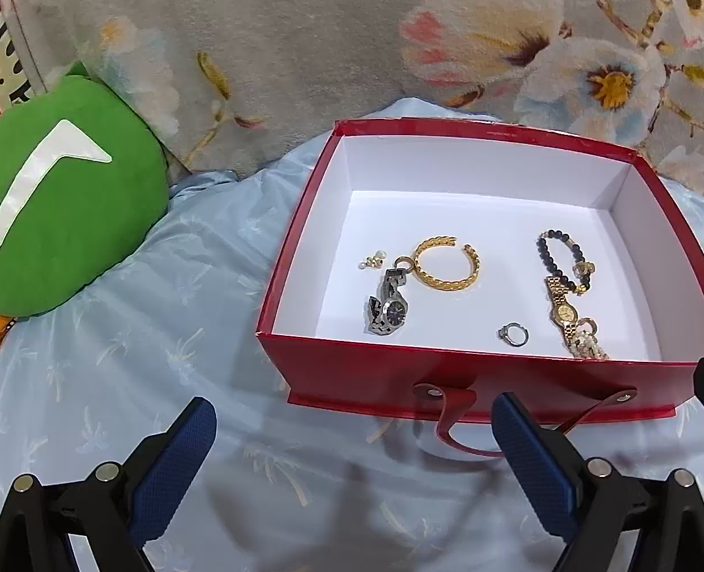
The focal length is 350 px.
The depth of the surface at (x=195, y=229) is 35.5 centimeters.
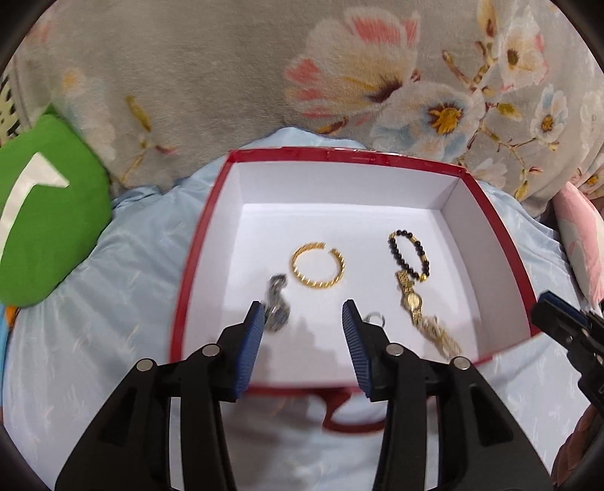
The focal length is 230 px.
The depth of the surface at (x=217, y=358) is 7.1 centimeters.
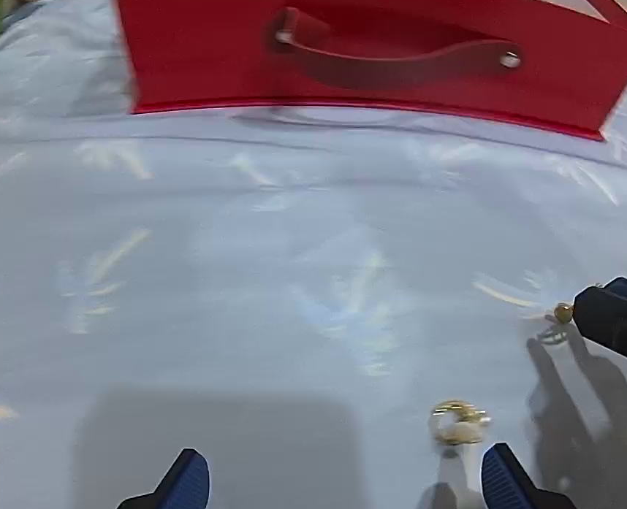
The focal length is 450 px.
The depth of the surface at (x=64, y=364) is 14.5 centimeters.
